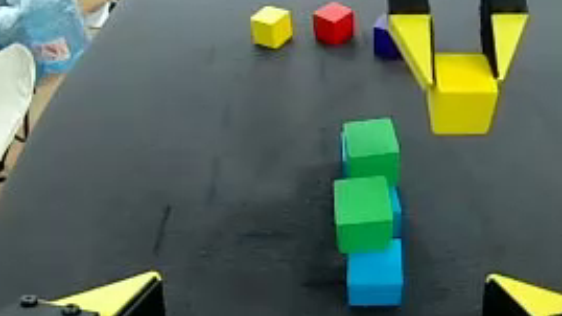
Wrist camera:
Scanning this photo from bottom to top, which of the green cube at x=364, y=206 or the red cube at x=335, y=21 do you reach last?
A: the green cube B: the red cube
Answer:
B
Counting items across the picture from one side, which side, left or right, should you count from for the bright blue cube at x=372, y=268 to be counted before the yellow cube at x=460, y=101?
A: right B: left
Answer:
B
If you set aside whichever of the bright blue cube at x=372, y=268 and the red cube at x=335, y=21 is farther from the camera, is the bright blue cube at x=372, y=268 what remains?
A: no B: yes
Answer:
B
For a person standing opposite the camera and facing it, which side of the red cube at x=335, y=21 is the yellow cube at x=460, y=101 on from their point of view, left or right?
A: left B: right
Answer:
A
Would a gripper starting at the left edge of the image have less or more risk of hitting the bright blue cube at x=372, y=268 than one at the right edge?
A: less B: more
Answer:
A
